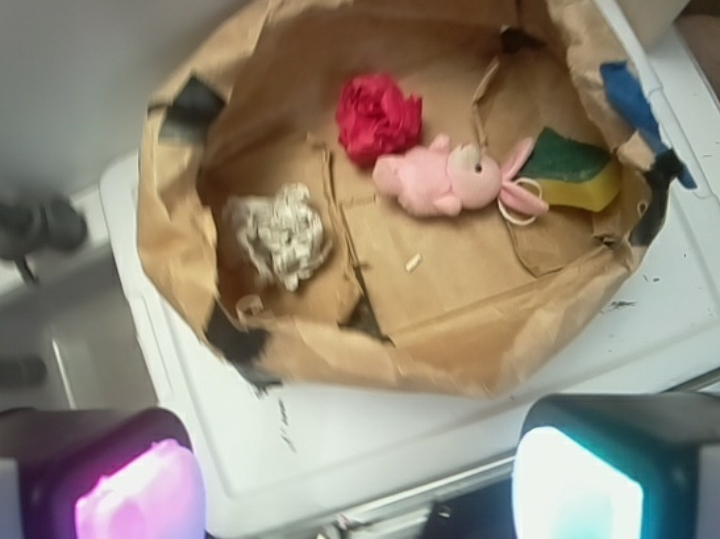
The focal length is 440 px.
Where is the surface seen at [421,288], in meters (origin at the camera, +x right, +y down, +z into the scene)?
(0.041, 0.012, 0.288)

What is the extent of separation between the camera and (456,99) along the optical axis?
0.30 meters

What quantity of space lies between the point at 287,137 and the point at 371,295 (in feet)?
0.42

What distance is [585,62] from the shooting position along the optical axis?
0.635 ft

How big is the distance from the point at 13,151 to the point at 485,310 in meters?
0.34

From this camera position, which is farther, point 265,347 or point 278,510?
point 278,510

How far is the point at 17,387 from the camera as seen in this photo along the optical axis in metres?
0.25

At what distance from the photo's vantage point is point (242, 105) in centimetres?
29.0

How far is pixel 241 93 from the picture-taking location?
10.90 inches

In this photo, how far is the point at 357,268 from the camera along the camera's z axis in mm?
294

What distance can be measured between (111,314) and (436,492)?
0.29 metres

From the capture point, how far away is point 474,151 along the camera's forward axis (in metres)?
0.26

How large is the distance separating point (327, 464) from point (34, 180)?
0.30m

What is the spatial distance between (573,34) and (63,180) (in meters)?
0.35

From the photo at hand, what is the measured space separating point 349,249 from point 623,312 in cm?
18.2

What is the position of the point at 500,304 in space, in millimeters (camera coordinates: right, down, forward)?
(91, 22, 282)

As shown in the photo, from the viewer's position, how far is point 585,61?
0.19 m

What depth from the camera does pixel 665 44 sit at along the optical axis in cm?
30.3

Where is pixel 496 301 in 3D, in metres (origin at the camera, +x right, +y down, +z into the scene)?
(0.088, 0.021, 0.282)

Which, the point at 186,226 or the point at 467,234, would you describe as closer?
the point at 186,226
